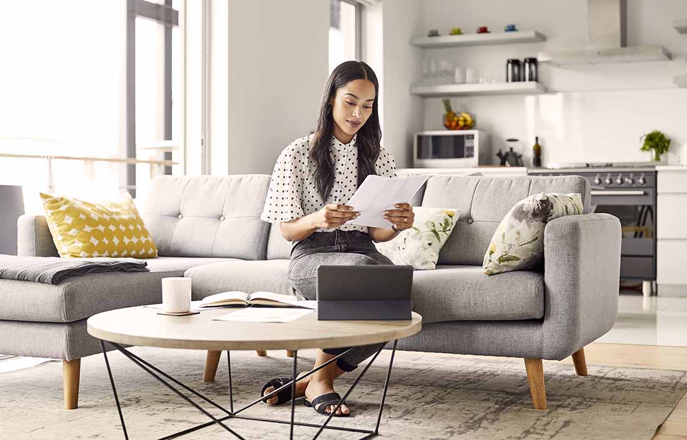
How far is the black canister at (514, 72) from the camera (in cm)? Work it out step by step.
Edge pixels: (513, 58), (513, 82)
Physical size ≈ 19.1 cm
Apparent size = 82 - 58 = 24 px
Focal length ≈ 860 px
Depth = focal length · physical size / apparent size = 860 · 19.1 / 24 = 684.4 cm
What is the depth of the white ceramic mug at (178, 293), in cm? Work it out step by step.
Edge pixels: (176, 277), (176, 314)
Physical size ≈ 9.2 cm
Apparent size = 314 - 277 = 37 px
Depth = focal length · physical size / apparent size = 860 · 9.2 / 37 = 213.8 cm
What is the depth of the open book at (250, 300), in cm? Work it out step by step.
Edge pixels: (201, 299), (316, 302)
Physical size ≈ 30.0 cm
Apparent size = √((316 - 201)² + (302 - 299)²) = 115 px
Depth = focal length · physical size / apparent size = 860 · 30.0 / 115 = 224.3 cm
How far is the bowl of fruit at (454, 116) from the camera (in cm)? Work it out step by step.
Edge pixels: (442, 117), (474, 117)
Physical size ≈ 26.4 cm
Apparent size = 474 - 442 = 32 px
Depth = focal length · physical size / apparent size = 860 · 26.4 / 32 = 709.5 cm
